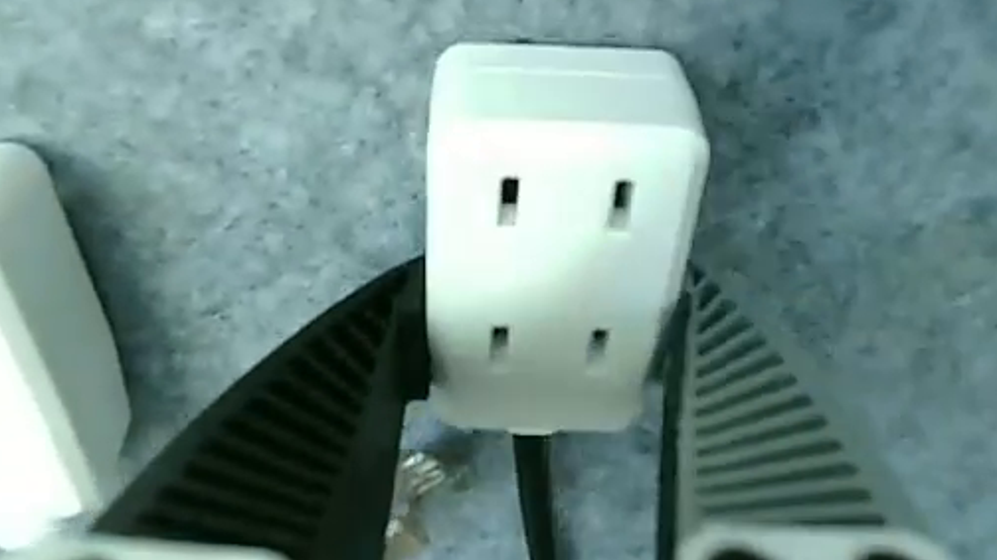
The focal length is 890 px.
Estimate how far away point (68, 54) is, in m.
0.11
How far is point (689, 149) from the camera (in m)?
0.09
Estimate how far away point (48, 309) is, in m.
0.11
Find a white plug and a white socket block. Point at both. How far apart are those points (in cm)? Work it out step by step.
White plug: at (568, 153), depth ≈ 9.3 cm
White socket block: at (0, 412), depth ≈ 10.7 cm
Difference in the image plane ≈ 7.3 cm
Depth difference = 10.7 − 9.3 = 1.4 cm
Distance = √(difference in the image plane² + depth difference²) = √(7.3² + 1.4²) = 7.4 cm
